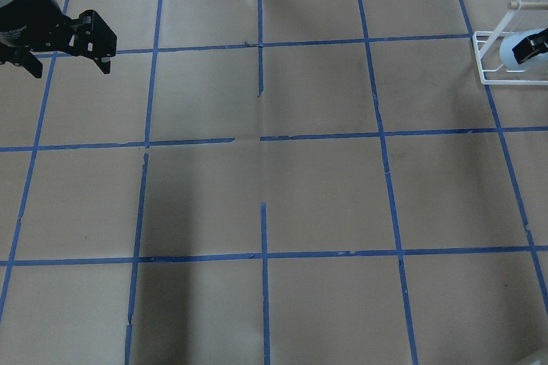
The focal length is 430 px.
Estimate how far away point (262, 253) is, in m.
0.788
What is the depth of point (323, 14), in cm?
100.6
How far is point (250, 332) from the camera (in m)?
0.730
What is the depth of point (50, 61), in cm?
99.3
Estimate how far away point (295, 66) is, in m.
0.951
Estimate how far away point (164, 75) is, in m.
0.961
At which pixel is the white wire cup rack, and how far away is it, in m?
(516, 6), 0.778 m
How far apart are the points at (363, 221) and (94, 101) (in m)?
0.626
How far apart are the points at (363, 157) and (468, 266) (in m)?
0.270
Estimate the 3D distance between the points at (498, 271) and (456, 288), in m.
0.081
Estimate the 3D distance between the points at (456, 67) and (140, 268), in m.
0.778
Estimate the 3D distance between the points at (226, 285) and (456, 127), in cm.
55.5
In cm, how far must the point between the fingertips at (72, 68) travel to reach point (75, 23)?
11.2
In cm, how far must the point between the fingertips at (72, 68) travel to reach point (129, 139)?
35.0
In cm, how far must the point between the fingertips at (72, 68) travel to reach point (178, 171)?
35.2
